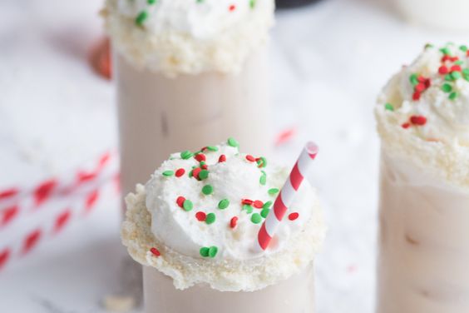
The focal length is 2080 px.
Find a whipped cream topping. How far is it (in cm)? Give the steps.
Position in the image: (220, 221)
Edges: (126, 212), (323, 231)
Apparent size = sqrt((323 - 126)**2 + (231 - 212)**2) = 198 px
Physical size ~ 7.0 cm
Distance from the camera = focal length * physical size / apparent size = 2080 * 7.0 / 198 = 73.5 cm
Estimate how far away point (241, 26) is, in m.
0.837
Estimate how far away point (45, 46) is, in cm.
103.1
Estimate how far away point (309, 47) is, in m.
1.032
